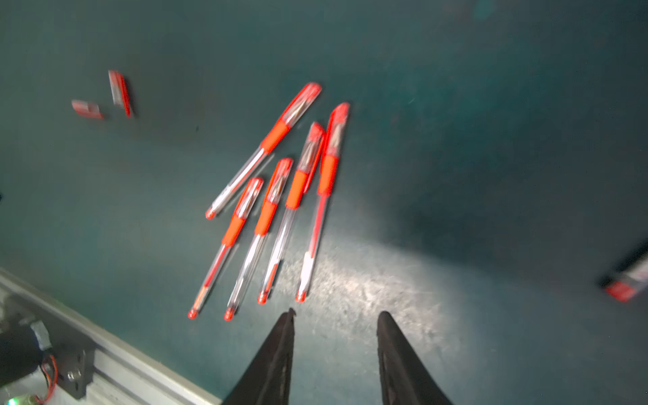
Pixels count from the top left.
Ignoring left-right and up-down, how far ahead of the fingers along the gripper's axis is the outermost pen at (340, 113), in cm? 12.3 cm
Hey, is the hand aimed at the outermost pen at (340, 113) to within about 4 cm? no
